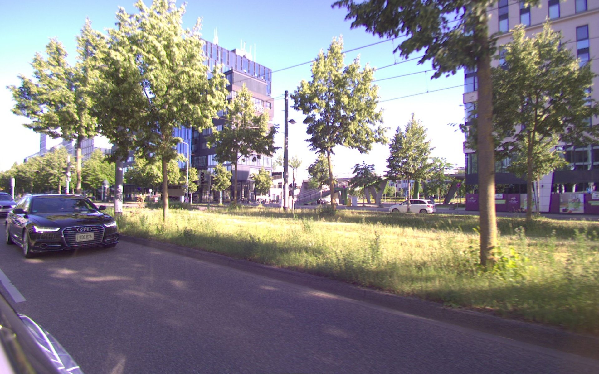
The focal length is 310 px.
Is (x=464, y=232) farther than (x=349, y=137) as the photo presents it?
No

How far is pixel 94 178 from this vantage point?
76389 mm

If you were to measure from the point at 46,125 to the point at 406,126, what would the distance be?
82.2ft

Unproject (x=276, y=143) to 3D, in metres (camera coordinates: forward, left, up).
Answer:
(26.68, 1.60, 3.57)

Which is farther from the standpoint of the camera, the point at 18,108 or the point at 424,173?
the point at 424,173

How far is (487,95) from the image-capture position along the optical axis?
440 cm

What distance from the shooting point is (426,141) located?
28093 millimetres

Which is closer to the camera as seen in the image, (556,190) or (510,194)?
(556,190)

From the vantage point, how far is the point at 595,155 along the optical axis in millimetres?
29964

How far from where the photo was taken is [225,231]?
928 centimetres

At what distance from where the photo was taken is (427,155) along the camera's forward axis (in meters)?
28.6

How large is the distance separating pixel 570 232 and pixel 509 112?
512 cm

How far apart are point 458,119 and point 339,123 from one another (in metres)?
17.0

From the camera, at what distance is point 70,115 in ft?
50.5

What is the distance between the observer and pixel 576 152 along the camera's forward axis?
3088cm

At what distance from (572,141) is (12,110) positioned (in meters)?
44.7

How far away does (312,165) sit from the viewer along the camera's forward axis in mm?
35367

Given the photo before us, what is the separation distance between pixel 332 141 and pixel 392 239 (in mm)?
11768

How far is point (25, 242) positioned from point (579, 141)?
41914 millimetres

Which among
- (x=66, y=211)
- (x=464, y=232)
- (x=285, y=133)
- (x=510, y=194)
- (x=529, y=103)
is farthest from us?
(x=510, y=194)

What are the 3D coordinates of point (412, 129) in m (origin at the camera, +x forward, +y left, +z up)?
(27.41, -10.38, 4.83)

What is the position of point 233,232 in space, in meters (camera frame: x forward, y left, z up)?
(10.37, 2.05, -1.50)

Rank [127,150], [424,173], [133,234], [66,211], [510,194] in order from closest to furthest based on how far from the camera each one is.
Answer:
[66,211] → [133,234] → [127,150] → [424,173] → [510,194]
